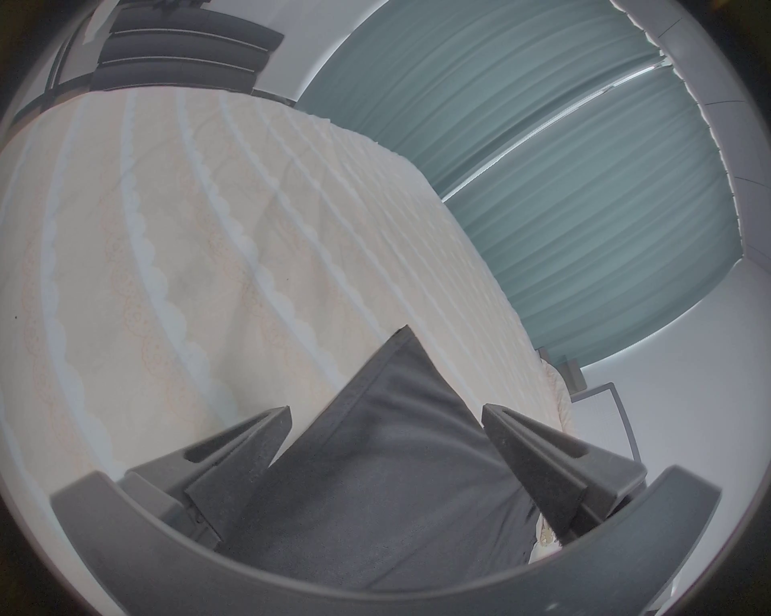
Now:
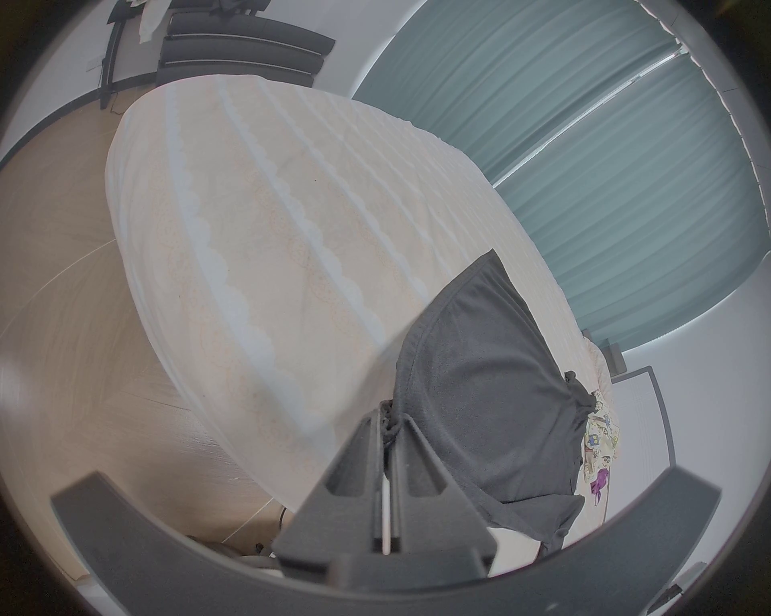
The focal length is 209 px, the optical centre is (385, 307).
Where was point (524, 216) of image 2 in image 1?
[479, 230]
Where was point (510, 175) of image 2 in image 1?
[464, 186]
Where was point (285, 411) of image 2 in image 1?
out of view
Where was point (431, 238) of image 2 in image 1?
[229, 371]
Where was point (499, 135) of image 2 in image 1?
[453, 142]
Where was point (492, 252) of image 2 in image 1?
[406, 331]
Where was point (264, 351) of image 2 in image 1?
out of view
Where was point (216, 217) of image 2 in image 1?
out of view
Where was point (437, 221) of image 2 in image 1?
[272, 309]
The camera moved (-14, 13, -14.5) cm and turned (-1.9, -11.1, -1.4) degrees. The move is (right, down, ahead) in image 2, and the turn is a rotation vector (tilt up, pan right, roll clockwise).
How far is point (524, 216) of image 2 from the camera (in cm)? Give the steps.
In image 1: (479, 230)
Lens distortion: too large to triangulate
Depth ~ 127.7 cm
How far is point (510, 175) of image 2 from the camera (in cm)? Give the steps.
In image 1: (464, 186)
Lens distortion: too large to triangulate
Depth ~ 119.0 cm
